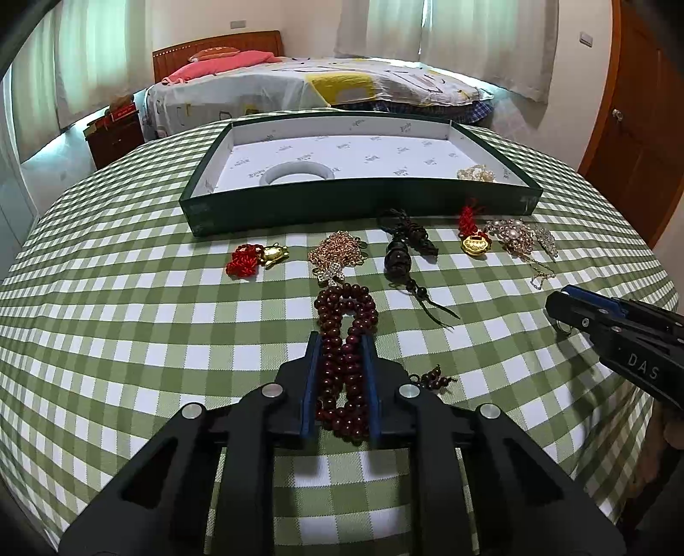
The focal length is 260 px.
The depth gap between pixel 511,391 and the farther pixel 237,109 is 54.0 cm.
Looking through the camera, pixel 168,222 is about 19.9 cm away.
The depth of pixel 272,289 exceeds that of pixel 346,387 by 4.2 cm.
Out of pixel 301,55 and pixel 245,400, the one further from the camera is pixel 301,55.
